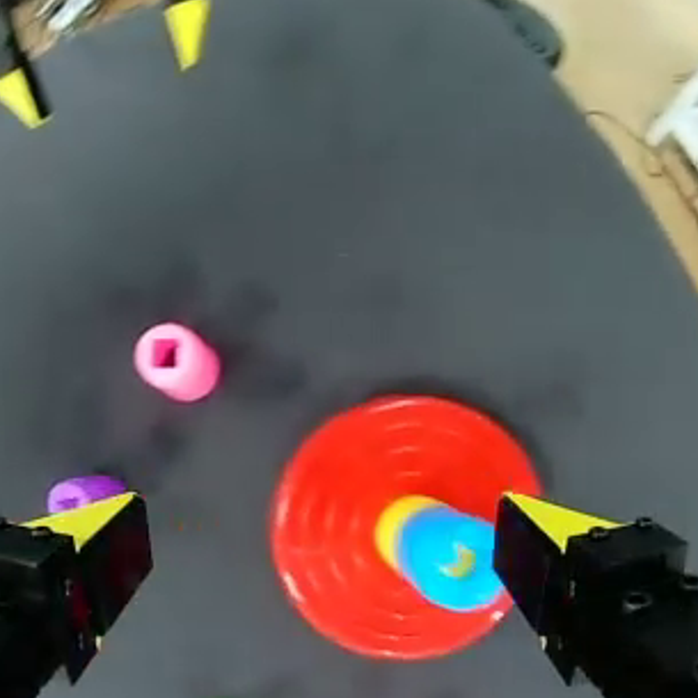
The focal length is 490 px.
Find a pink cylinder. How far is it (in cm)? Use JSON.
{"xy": [175, 360], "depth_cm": 27.5}
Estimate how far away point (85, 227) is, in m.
0.334
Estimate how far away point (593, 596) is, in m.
0.064
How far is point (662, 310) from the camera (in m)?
0.334
